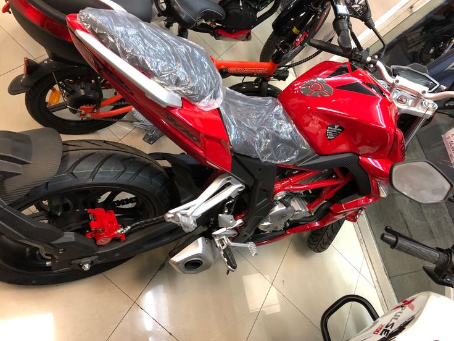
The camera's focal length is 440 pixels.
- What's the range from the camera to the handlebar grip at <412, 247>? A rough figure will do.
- The handlebar grip at <412, 247> sits about 37 in away.
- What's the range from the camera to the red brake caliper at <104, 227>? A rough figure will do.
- The red brake caliper at <104, 227> sits about 44 in away.
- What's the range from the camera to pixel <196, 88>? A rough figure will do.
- Pixel <196, 88> sits about 36 in away.
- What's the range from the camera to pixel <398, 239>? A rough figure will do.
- Pixel <398, 239> sits about 36 in away.
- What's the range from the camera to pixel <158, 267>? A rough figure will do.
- Pixel <158, 267> sits about 55 in away.
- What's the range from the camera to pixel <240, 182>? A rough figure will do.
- Pixel <240, 182> sits about 42 in away.
